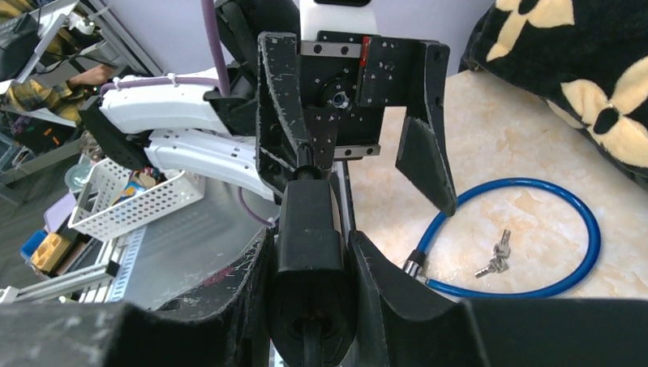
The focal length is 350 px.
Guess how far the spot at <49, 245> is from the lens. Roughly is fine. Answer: 1960 mm.
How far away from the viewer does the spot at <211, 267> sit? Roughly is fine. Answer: 624 mm.
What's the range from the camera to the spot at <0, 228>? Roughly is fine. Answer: 2815 mm.
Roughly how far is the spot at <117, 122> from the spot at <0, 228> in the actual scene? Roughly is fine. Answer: 3346 mm.
